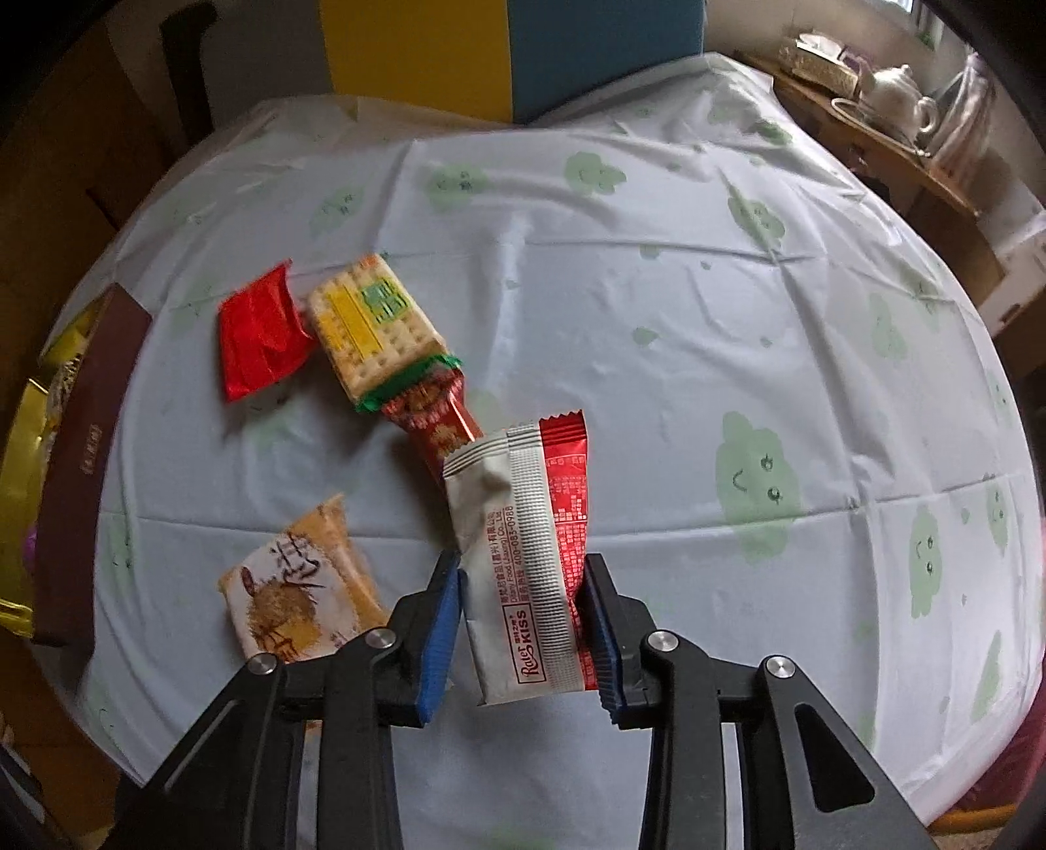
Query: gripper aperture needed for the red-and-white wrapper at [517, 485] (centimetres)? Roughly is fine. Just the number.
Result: 3
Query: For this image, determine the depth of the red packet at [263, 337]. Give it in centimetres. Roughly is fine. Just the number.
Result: 18
